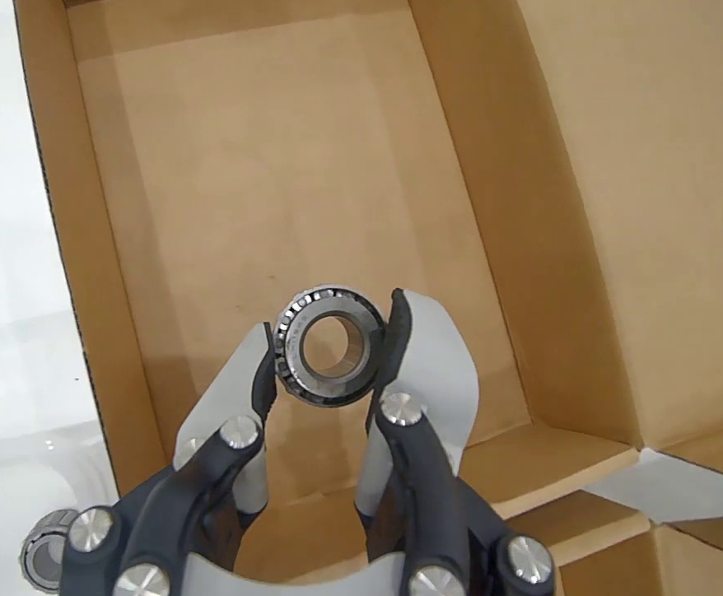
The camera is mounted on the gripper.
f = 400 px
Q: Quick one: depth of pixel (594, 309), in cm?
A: 18.4 cm.
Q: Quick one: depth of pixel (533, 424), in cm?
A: 22.9 cm.
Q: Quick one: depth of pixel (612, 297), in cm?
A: 17.7 cm.
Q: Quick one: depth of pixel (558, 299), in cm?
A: 20.1 cm.
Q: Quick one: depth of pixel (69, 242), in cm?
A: 13.8 cm.
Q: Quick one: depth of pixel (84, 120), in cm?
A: 19.0 cm.
